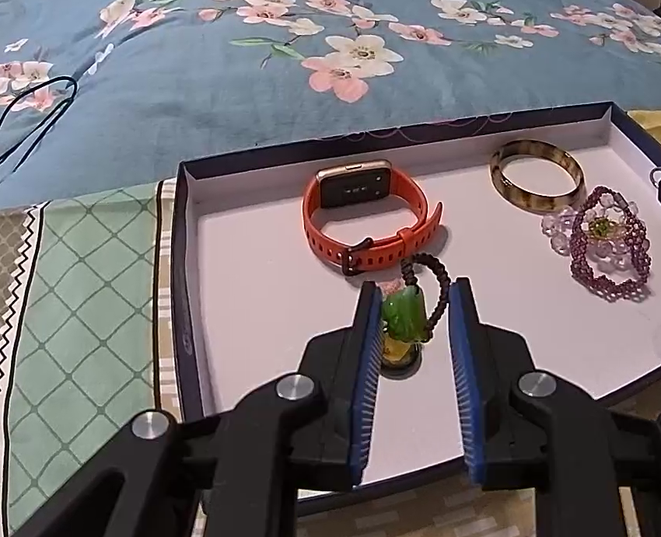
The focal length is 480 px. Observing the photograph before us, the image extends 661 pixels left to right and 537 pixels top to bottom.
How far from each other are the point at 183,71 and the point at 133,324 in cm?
34.6

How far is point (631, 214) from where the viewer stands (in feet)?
0.737

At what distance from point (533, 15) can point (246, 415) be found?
864mm

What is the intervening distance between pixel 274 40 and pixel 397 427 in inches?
18.35

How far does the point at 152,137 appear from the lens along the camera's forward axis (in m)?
0.423

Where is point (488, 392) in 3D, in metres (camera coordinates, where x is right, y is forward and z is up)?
(0.026, 0.077, -0.022)

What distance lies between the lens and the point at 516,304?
22.3cm

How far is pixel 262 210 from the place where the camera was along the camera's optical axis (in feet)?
0.888

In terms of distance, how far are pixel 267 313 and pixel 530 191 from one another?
17.2 cm

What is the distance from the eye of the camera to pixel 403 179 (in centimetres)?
25.6

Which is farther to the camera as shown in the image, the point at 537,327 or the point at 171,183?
the point at 171,183

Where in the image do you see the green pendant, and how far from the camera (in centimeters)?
(403,315), 12.6 centimeters

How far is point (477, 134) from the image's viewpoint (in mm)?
283

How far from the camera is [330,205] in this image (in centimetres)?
26.6

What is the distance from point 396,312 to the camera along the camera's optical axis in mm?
126

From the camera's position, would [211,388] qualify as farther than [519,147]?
No

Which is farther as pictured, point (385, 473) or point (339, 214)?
point (339, 214)

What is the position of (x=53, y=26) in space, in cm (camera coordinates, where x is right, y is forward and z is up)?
(-56.5, 73.2, 42.4)
